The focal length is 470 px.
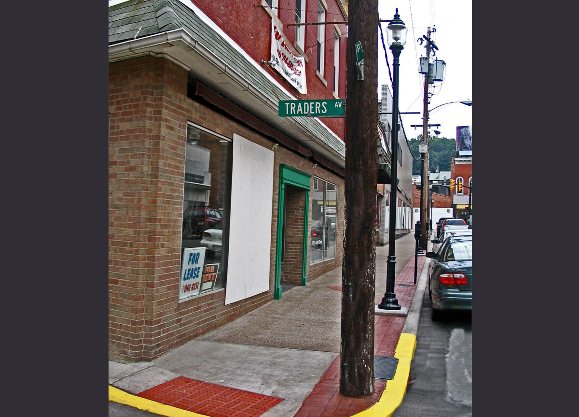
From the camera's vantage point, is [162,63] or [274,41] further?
[274,41]

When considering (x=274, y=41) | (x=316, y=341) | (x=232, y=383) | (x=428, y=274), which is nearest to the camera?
(x=232, y=383)

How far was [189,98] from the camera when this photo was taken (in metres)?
6.50

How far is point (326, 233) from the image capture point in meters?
14.0

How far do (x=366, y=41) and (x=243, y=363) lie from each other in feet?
13.0

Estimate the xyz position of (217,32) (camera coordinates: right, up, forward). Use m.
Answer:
(-1.04, 2.54, 6.84)

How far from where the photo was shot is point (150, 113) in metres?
5.91

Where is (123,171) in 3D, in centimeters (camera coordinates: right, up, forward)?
(-208, 46, 595)

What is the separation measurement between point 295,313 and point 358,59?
507 cm

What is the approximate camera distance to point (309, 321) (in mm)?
7984

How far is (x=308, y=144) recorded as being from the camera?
1098 cm

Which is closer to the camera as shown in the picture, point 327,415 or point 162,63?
point 327,415

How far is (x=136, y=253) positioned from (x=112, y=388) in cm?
161

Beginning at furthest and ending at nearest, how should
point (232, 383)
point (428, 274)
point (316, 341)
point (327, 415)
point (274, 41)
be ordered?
point (428, 274) > point (274, 41) > point (316, 341) > point (232, 383) > point (327, 415)

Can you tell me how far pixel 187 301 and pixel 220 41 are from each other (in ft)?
12.1

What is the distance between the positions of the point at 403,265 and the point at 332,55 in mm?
7891

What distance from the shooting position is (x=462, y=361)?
6.19 m

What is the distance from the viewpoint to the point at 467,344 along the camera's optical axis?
6988 millimetres

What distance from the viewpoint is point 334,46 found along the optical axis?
14.3 metres

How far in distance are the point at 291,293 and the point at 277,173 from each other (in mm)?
2764

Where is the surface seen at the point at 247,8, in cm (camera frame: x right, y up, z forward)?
(-71, 335, 795)

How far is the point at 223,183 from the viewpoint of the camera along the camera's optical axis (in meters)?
7.47

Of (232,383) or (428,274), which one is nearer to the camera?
(232,383)
